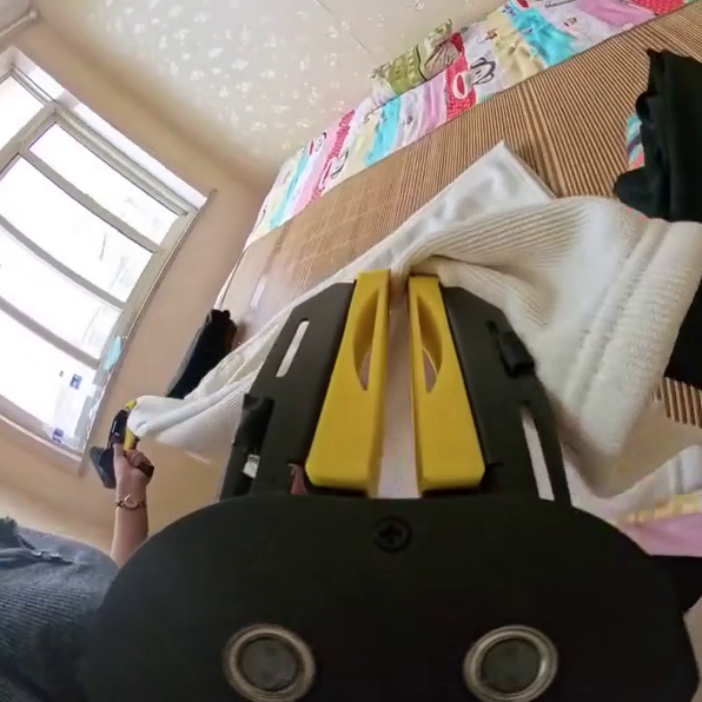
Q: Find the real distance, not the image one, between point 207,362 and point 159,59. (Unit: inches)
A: My estimate is 74.2 inches.
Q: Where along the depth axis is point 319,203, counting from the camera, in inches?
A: Somewhere near 45.0 inches.
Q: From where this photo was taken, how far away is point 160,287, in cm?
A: About 182.1 centimetres.
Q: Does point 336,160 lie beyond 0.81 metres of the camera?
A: Yes
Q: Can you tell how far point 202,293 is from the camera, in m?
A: Close to 1.940 metres.
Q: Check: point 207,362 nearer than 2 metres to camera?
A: Yes
